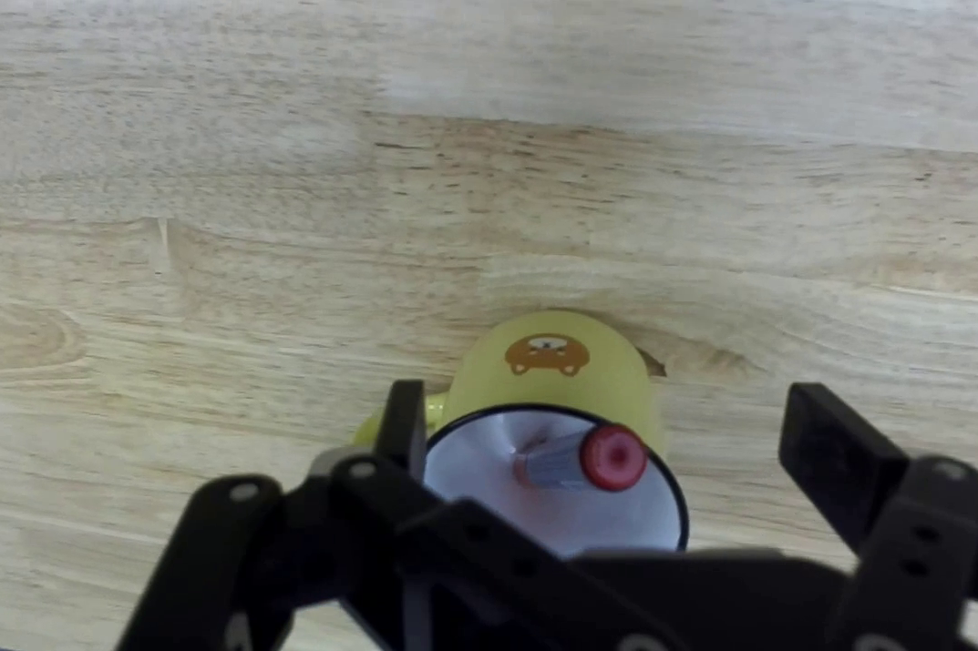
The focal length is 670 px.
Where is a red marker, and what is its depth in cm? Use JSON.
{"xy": [583, 461], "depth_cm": 18.6}
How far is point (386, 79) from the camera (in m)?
0.256
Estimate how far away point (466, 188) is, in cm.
27.0
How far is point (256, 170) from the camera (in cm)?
28.1
